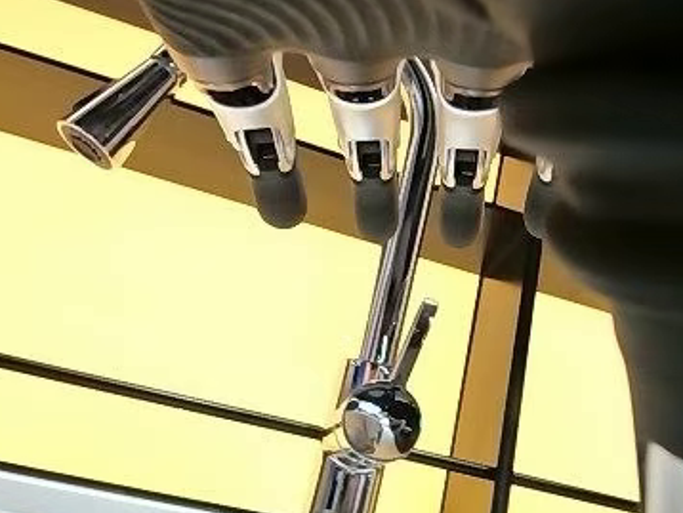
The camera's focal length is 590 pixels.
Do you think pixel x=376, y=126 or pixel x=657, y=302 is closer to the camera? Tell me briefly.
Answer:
Going with pixel x=657, y=302.
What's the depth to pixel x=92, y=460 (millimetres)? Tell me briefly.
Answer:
Approximately 607 mm.
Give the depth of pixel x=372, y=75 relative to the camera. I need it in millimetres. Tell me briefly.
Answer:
142 mm or so.
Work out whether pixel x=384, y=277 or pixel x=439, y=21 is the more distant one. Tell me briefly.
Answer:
Pixel x=384, y=277, by depth.
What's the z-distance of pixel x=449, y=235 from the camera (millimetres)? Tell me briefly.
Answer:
The camera is 210 mm from pixel x=449, y=235.
